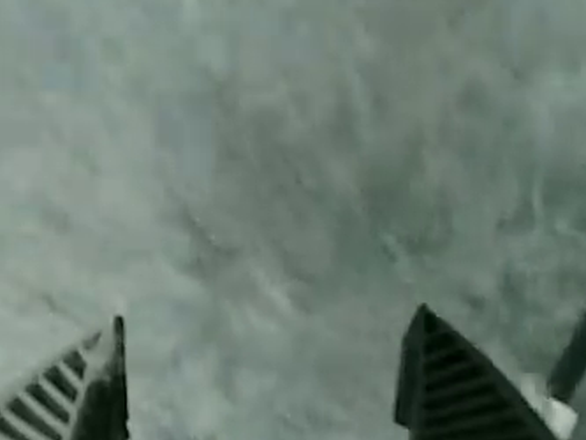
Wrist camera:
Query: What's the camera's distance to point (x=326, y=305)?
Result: The camera is 194 millimetres from point (x=326, y=305).
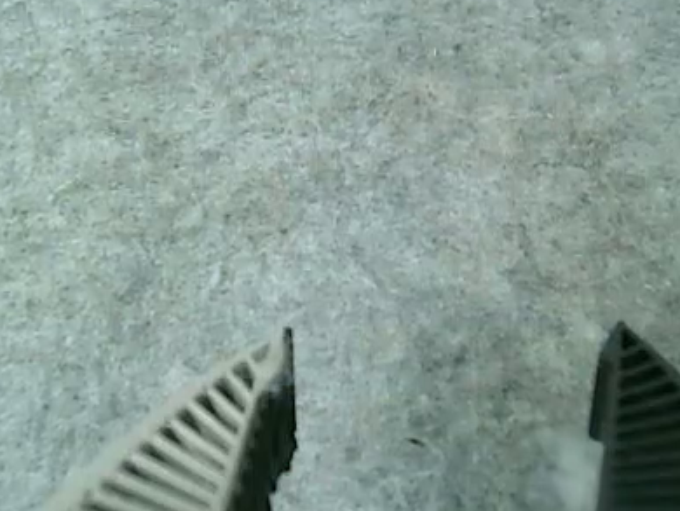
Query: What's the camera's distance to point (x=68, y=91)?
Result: The camera is 254 millimetres from point (x=68, y=91).
